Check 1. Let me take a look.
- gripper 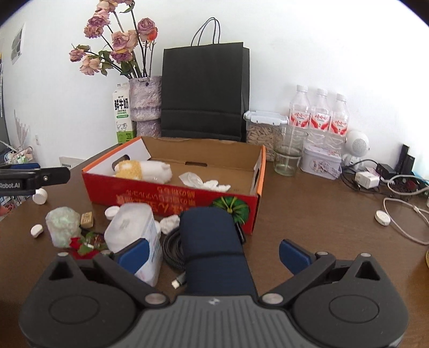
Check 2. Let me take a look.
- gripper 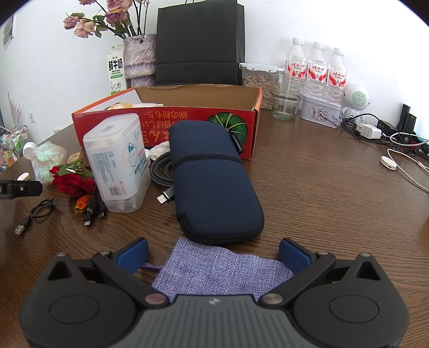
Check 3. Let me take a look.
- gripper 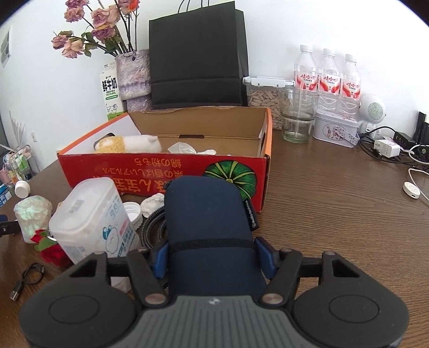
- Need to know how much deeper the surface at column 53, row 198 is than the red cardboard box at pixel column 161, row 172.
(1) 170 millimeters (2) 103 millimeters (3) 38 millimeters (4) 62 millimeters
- (4) 62 millimeters
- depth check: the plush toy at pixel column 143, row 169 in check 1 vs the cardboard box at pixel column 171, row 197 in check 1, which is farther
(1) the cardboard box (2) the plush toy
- (2) the plush toy
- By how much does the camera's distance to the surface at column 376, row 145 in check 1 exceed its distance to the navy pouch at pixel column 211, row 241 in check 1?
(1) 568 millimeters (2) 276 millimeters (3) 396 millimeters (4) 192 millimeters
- (2) 276 millimeters
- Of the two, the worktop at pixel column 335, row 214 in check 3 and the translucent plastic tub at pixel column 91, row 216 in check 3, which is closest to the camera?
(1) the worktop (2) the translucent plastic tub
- (2) the translucent plastic tub
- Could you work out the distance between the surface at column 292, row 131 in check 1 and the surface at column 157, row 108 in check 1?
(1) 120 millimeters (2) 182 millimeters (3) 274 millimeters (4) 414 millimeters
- (4) 414 millimeters
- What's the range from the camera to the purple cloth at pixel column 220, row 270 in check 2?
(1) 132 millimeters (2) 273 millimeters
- (1) 132 millimeters
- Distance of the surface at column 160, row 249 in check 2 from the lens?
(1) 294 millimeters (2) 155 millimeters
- (2) 155 millimeters
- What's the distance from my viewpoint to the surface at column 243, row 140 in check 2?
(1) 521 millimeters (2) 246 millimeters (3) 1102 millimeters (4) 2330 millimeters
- (2) 246 millimeters
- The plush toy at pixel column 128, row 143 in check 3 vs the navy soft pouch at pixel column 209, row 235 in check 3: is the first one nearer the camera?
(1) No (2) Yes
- (1) No
